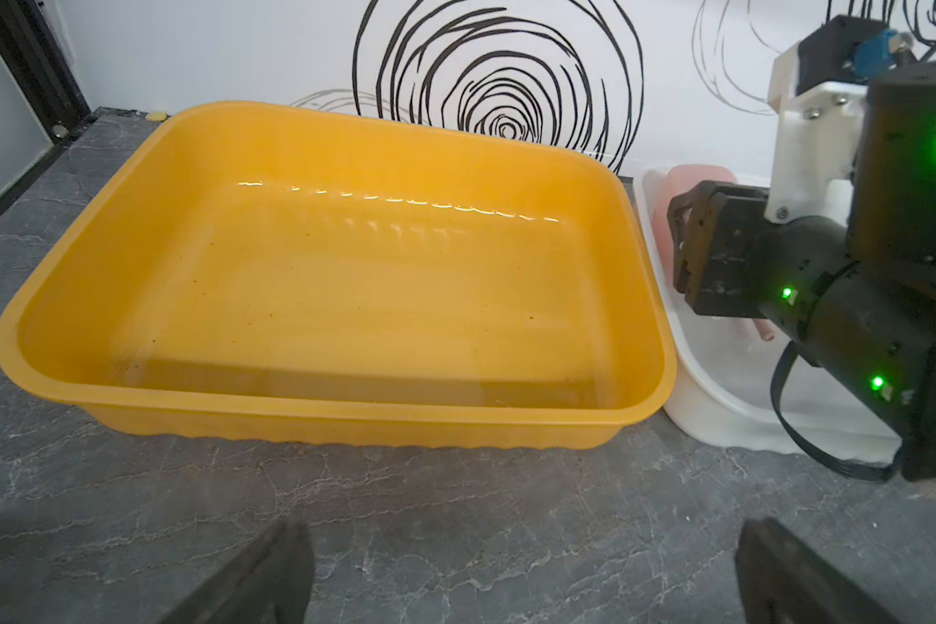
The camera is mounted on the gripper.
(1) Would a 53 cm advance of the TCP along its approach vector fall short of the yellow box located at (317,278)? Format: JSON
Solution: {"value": false}
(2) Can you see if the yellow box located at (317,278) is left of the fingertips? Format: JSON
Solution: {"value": true}
